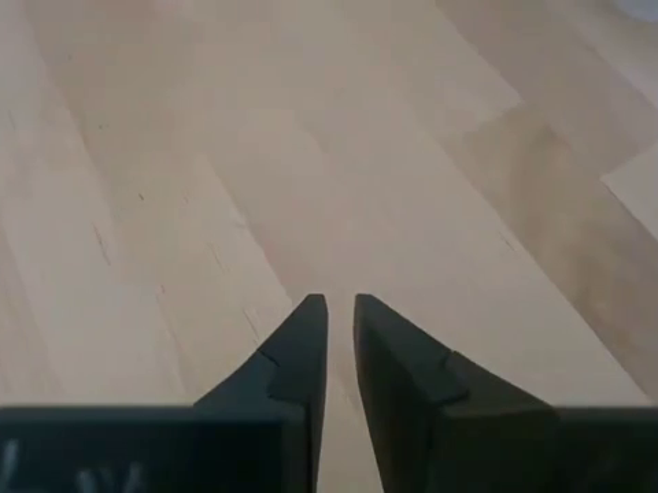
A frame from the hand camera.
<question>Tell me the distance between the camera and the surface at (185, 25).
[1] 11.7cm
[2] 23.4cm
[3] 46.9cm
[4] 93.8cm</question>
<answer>[2]</answer>
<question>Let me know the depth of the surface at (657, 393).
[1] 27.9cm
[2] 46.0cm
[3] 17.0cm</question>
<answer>[3]</answer>
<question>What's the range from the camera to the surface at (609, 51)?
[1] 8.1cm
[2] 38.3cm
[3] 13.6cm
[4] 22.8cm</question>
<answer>[4]</answer>
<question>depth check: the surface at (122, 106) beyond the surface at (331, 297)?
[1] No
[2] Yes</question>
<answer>[2]</answer>
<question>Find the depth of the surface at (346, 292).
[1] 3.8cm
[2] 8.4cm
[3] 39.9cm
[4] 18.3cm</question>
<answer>[4]</answer>
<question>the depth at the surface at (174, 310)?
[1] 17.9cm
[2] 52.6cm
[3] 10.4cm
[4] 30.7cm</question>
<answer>[1]</answer>
